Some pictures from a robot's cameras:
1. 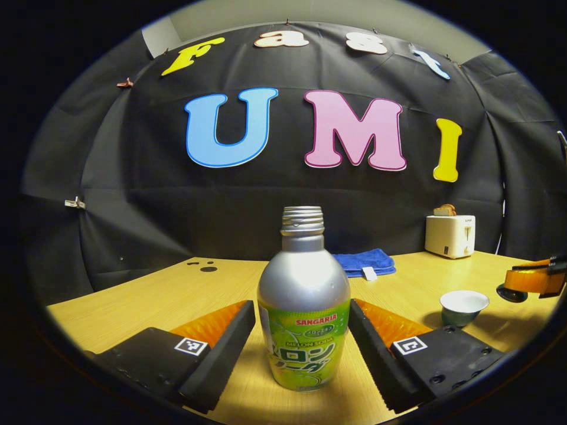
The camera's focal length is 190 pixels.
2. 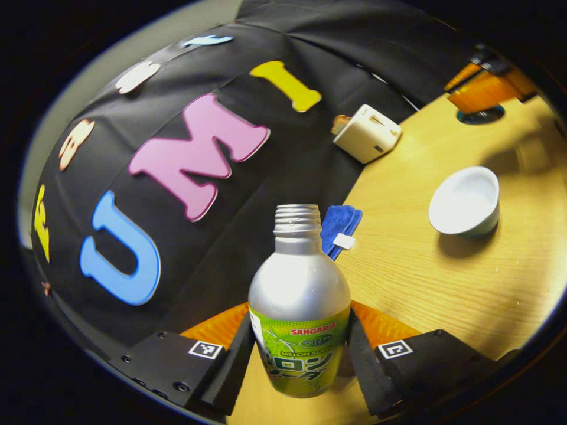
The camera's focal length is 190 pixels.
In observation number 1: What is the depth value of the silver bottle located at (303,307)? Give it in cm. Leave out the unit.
9.1

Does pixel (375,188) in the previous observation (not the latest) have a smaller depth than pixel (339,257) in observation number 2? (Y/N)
N

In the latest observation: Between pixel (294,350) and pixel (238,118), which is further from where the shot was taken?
pixel (238,118)

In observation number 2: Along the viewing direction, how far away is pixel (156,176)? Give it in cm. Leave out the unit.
42.4

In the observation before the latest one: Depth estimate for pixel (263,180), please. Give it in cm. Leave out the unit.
55.2

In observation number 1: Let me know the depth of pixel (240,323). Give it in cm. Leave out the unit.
10.6

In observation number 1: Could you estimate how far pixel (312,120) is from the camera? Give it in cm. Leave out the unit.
51.3

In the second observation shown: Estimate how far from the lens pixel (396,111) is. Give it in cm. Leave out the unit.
64.7

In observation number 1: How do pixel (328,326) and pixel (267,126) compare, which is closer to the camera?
pixel (328,326)

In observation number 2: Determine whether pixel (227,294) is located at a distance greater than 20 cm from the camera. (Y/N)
Y

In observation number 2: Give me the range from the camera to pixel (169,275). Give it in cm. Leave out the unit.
41.9

